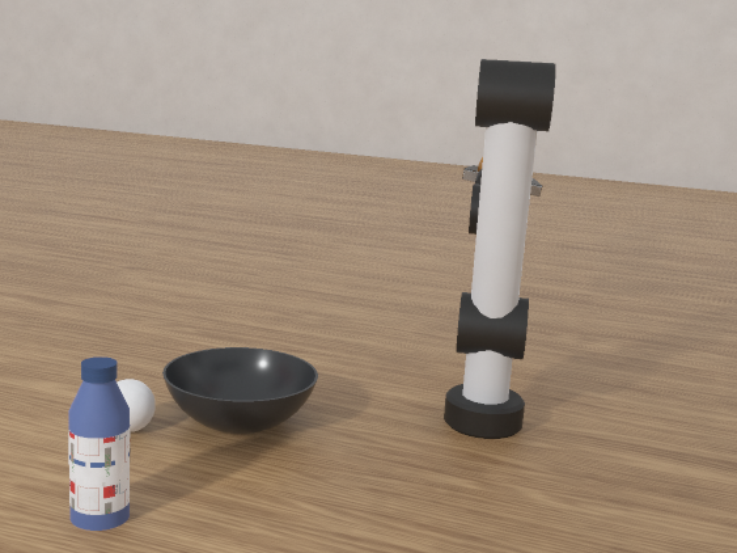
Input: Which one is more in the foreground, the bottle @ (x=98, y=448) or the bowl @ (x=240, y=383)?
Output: The bottle
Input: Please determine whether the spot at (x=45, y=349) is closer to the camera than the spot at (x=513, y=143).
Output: Nope
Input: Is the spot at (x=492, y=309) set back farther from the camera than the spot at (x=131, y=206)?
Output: Nope
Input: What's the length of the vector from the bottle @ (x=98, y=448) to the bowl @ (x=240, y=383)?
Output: Around 33.3 cm
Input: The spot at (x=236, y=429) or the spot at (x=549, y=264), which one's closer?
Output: The spot at (x=236, y=429)
